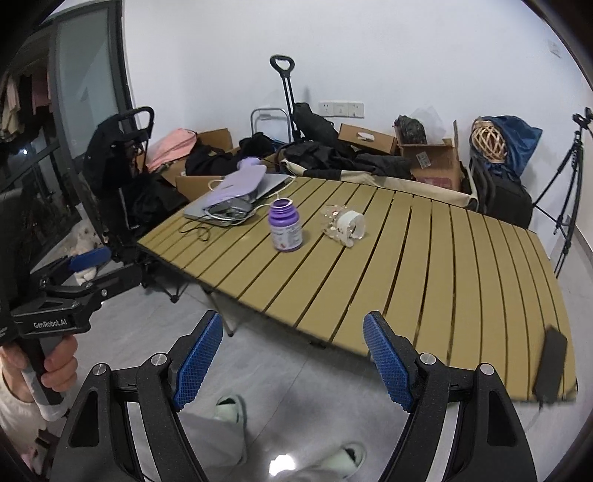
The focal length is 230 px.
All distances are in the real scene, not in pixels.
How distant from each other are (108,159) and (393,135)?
1.36 metres

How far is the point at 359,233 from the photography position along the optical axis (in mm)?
469

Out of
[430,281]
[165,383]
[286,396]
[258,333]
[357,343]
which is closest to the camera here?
[165,383]

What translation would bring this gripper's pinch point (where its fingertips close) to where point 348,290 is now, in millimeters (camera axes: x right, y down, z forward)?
(93, 29, 245)

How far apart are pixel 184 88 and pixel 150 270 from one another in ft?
4.86

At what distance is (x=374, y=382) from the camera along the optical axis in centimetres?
64.1

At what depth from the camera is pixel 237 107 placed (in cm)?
129.2

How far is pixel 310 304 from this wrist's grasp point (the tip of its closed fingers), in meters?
0.24

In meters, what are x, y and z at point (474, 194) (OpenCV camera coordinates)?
(0.586, -0.185, 0.547)

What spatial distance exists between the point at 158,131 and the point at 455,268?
2064mm

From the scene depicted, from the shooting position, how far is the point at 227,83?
3.948 feet

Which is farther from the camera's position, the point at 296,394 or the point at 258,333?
the point at 258,333

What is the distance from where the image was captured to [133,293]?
111.1 centimetres

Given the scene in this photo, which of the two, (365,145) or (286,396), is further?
(365,145)

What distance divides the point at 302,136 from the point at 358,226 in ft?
2.52

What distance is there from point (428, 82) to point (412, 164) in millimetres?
507

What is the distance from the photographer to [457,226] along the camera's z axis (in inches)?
18.41

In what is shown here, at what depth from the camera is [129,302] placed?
1.06 metres

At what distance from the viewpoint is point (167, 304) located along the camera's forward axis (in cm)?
103.1

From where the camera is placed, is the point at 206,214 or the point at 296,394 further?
the point at 296,394

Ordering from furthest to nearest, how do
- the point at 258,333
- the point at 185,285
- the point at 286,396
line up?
1. the point at 185,285
2. the point at 258,333
3. the point at 286,396

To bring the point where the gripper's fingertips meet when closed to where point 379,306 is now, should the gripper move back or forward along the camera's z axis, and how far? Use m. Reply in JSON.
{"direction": "forward", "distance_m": 0.207}

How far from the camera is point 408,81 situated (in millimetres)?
750

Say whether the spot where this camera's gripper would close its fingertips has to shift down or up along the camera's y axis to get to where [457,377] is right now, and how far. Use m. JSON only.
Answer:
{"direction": "down", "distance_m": 0.017}

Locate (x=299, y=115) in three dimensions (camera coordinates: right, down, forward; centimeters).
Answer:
(3.1, -64.7, 95.4)

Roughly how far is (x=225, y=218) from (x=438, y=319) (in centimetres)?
50.9

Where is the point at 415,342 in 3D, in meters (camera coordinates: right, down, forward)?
(0.178, 0.132, 0.278)
